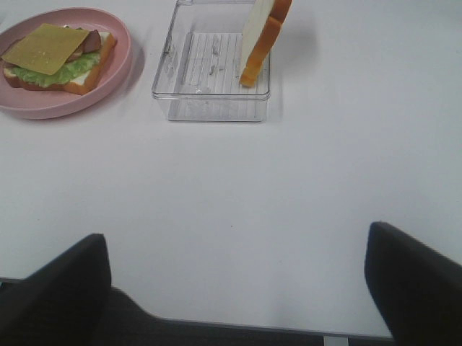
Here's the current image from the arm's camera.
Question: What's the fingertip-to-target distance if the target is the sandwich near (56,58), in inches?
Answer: 16.9 in from the fingertips.

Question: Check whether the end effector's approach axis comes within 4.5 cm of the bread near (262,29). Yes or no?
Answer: no

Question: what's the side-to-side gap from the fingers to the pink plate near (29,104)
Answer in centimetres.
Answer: 24.4 cm left, roughly.

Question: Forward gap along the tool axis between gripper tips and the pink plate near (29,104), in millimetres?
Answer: Around 353 mm forward.

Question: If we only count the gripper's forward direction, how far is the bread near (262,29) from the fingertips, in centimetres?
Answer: Something like 30.9 cm.

